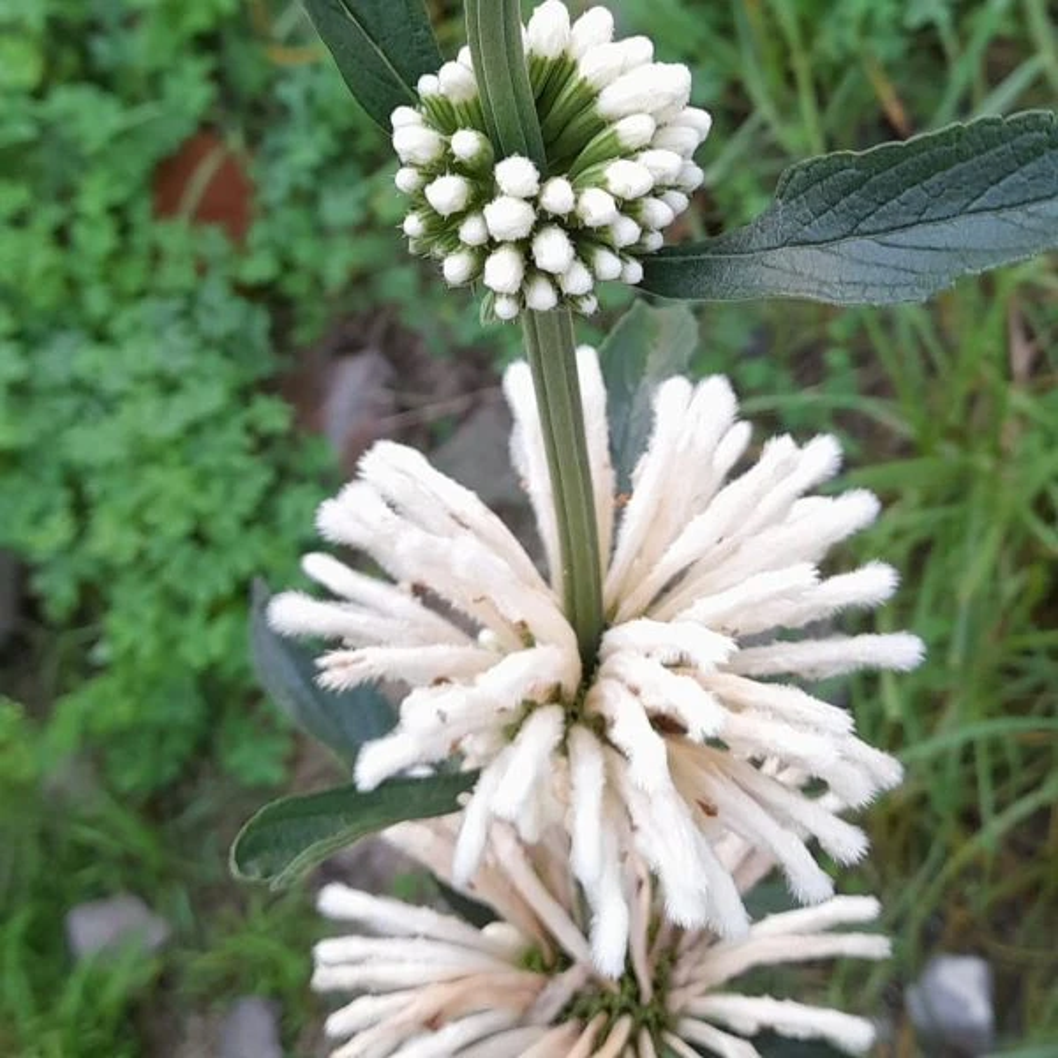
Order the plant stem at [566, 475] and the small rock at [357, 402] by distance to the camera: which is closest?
the plant stem
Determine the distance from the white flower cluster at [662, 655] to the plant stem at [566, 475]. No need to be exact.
3 cm
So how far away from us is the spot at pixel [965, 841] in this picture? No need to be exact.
52 cm
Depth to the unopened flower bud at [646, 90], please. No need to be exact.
24 cm
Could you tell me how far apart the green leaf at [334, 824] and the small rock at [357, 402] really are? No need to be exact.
37 cm
